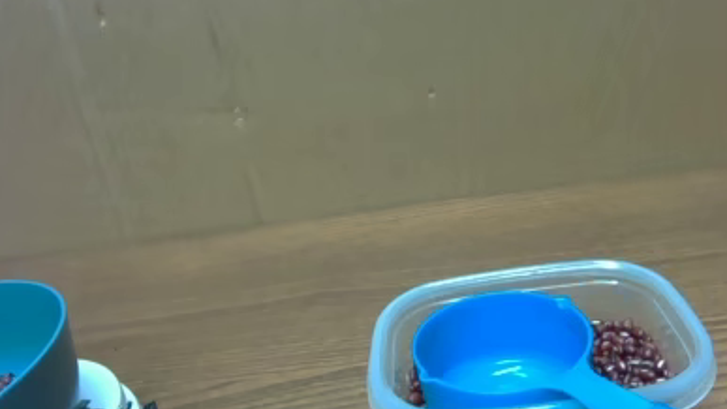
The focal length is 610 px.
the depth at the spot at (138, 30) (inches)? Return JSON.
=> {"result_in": 23.3}
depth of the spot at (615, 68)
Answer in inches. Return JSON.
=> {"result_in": 22.2}
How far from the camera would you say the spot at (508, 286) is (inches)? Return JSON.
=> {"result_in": 13.3}
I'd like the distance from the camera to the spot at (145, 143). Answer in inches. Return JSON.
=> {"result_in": 25.0}
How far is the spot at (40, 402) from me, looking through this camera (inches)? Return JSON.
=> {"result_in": 11.6}
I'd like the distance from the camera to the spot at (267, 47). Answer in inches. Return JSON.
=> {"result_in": 23.2}
